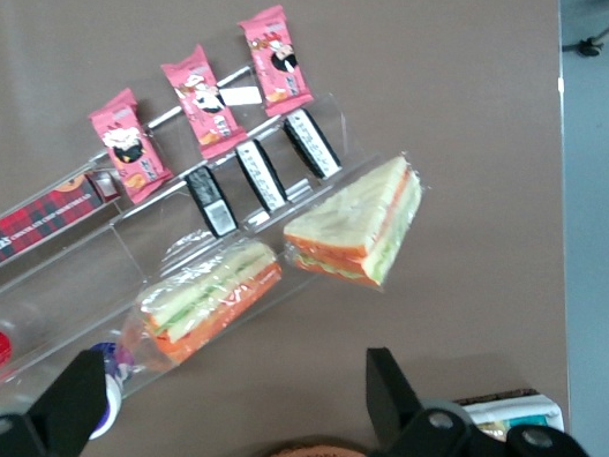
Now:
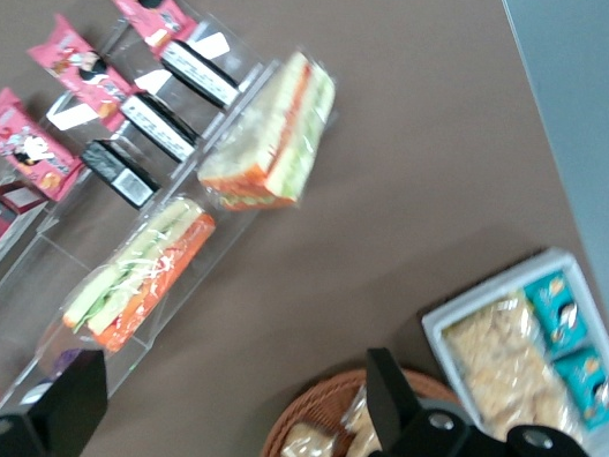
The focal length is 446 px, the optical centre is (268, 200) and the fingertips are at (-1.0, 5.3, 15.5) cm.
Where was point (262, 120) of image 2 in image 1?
[364, 205]
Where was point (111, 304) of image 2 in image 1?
[188, 318]
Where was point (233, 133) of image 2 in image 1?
[328, 204]
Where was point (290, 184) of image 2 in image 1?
[378, 269]
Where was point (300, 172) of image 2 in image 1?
[387, 261]
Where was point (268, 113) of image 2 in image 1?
[372, 202]
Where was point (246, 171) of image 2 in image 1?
[348, 247]
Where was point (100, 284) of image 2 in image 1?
[185, 298]
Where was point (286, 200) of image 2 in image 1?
[371, 281]
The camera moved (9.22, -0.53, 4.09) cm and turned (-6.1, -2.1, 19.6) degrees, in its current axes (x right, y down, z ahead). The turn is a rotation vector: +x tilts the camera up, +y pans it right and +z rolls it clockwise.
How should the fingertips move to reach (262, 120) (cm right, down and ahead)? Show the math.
In image 1: (364, 205)
Lens distortion: small
With the camera's turn undone = (364, 205) rotated by (6.1, 2.1, -19.6) degrees = (370, 122)
Disparity in x = 370 - 262 = 108 px
Pixels from centre = 370 - 268 = 102 px
Depth = (focal length * move right - pixels from centre * move ahead) / disparity = (446 * 9.22 - 102 * 4.09) / 108 = (4112.12 - 417.18) / 108 = 3694.94 / 108 = 34.2 cm
Right of the camera = (x - centre x) * depth / focal length = (262 - 268) * 34.2 / 446 = -0.5 cm
Down from the camera = (y - centre y) * depth / focal length = (120 - 200) * 34.2 / 446 = -6.1 cm
Offset = (right, down, depth) - fingertips = (-0.5, -6.1, 34.2) - (-1.0, 5.3, 15.5) = (0.5, -11.4, 18.7) cm
Between the fingers? no
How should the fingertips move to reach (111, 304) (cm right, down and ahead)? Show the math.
In image 1: (188, 318)
Lens distortion: small
With the camera's turn undone = (188, 318) rotated by (6.1, 2.1, -19.6) degrees = (241, 285)
Disparity in x = 241 - 111 = 130 px
Pixels from centre = 241 - 268 = -27 px
Depth = (focal length * move right - pixels from centre * move ahead) / disparity = (446 * 9.22 - (-27) * 4.09) / 130 = (4112.12 - (-110.43)) / 130 = 4222.55 / 130 = 32.5 cm
Right of the camera = (x - centre x) * depth / focal length = (111 - 268) * 32.5 / 446 = -11.4 cm
Down from the camera = (y - centre y) * depth / focal length = (304 - 200) * 32.5 / 446 = 7.6 cm
Offset = (right, down, depth) - fingertips = (-11.4, 7.6, 32.5) - (-1.0, 5.3, 15.5) = (-10.4, 2.3, 17.0) cm
Between the fingers? no
